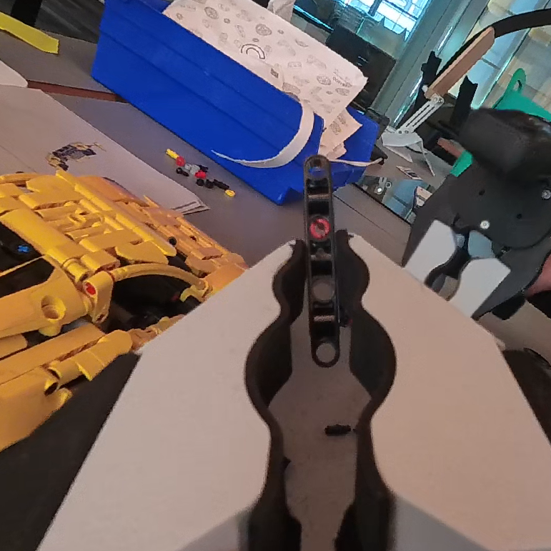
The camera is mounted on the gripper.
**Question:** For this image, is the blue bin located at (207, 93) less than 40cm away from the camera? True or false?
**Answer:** False

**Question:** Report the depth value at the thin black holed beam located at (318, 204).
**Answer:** About 14.5cm

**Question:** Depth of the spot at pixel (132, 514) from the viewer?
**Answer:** About 7.0cm

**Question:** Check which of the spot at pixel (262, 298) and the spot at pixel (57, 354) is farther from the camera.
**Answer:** The spot at pixel (57, 354)

